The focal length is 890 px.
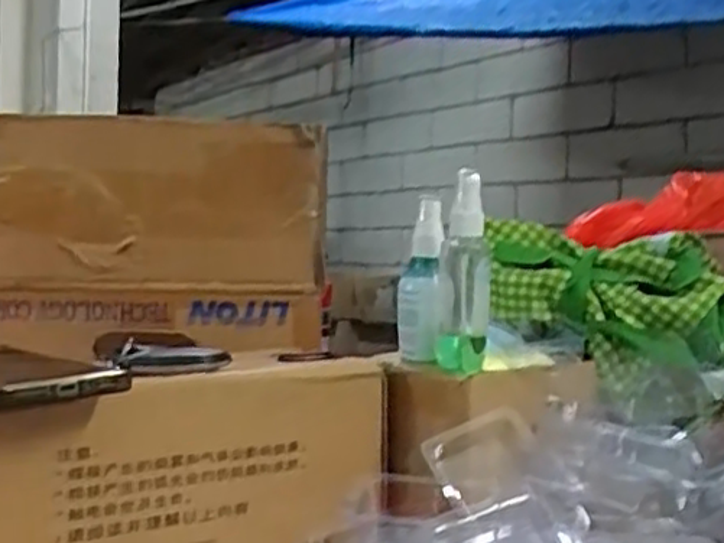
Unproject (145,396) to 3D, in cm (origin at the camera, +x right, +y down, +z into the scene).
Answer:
(-12.9, 7.4, 53.0)

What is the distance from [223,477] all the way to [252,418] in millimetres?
41

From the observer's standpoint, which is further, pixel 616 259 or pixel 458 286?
pixel 616 259

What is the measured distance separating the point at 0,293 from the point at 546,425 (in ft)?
1.606

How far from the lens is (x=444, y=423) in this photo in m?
0.587

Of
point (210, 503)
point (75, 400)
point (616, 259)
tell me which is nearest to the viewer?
point (75, 400)

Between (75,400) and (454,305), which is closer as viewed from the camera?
(75,400)

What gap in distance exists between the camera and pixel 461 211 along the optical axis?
61.9 centimetres

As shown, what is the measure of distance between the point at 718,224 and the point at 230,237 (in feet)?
1.458

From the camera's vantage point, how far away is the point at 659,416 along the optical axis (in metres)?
0.590

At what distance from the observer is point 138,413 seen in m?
0.526

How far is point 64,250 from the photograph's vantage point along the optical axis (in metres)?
0.808

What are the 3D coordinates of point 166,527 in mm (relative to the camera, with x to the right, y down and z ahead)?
(-118, 155, 540)

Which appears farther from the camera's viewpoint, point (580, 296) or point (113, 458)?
point (580, 296)

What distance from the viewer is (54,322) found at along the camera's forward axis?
79.6 cm

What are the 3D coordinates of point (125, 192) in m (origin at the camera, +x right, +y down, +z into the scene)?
(-0.214, -0.071, 0.807)

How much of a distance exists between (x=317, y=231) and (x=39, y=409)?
38.1 cm

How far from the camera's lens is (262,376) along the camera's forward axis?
572mm

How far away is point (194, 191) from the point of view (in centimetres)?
81.8

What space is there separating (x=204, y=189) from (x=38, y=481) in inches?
14.89

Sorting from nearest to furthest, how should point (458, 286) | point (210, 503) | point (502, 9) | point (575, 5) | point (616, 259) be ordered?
point (210, 503) < point (458, 286) < point (616, 259) < point (575, 5) < point (502, 9)

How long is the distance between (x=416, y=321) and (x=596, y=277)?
15.2 cm

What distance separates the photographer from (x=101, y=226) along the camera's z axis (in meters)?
0.855
